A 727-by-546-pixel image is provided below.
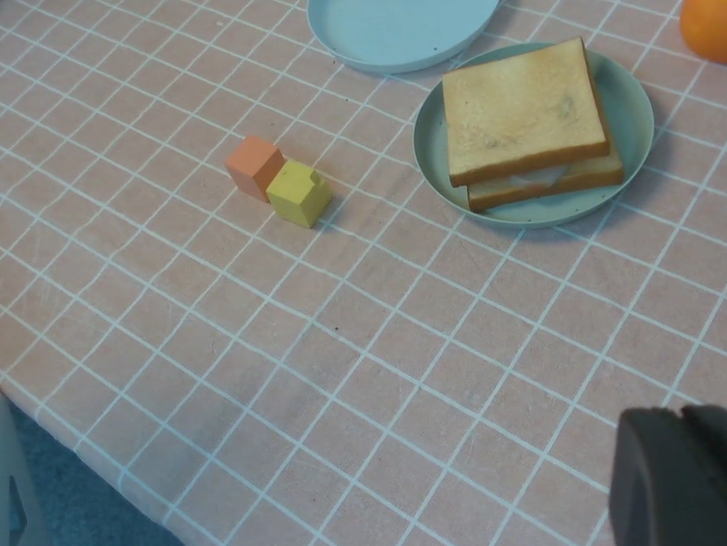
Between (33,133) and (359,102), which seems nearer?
(359,102)

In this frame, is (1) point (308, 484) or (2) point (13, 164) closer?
(1) point (308, 484)

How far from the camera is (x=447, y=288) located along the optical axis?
0.553m

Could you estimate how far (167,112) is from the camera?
2.379 ft

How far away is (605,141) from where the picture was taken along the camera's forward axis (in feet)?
1.739

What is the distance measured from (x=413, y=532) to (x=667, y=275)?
0.827 ft

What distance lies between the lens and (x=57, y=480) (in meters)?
1.367

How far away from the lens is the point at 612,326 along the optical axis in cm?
50.8

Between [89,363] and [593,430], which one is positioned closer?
[593,430]

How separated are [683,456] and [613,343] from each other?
0.429 m

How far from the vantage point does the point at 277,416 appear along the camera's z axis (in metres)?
0.529

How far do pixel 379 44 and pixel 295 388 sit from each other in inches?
13.61

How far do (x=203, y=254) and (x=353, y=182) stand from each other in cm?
14.0

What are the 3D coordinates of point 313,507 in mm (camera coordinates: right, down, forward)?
(-33, 155, 488)

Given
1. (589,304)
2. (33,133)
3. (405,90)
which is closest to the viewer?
(589,304)

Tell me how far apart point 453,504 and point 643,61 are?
1.337 feet

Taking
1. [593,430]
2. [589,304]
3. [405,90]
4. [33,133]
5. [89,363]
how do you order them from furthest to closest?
[33,133], [405,90], [89,363], [589,304], [593,430]

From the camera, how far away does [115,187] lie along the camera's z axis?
688 millimetres

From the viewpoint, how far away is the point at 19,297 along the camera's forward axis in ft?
2.103

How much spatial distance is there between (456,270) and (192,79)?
0.358 metres

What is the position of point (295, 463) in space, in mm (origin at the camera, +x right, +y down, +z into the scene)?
(-47, 131, 507)

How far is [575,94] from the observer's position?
56.1 cm

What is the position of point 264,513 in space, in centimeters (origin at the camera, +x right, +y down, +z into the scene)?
(-6.6, 16.1, 49.3)
